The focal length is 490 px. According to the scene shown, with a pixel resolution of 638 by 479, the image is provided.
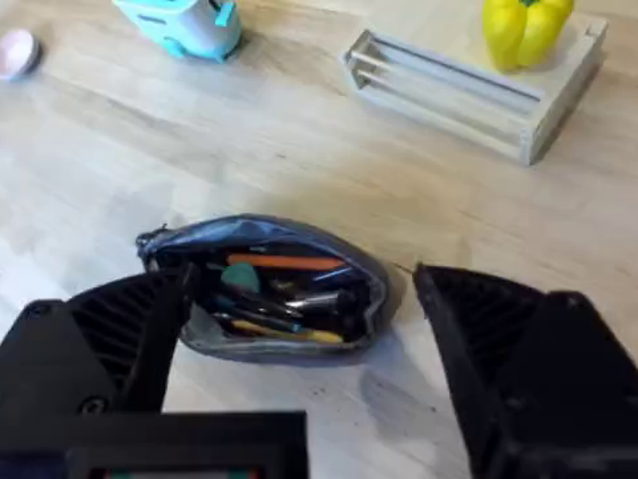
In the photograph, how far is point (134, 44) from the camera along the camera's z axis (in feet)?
2.068

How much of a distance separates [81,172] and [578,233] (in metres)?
0.548

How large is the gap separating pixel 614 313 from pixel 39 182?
646 millimetres

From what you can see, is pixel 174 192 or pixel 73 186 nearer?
pixel 174 192

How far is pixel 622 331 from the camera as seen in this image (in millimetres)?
360

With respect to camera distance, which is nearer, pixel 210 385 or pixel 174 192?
pixel 210 385

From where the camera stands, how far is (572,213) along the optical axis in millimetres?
394

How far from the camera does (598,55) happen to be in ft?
1.362

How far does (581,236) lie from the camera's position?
0.387 meters

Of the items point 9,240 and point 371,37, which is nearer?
point 371,37

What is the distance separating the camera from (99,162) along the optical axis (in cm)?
59.1

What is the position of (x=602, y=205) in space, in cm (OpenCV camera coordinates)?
(22.1, -2.7, 38.8)

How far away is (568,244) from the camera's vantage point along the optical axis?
0.389 meters

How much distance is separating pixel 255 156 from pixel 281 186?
50mm

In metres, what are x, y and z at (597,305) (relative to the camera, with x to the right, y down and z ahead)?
(0.207, 0.049, 0.370)

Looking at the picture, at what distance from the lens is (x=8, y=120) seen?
2.225 ft

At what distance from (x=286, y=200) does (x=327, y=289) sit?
118 mm
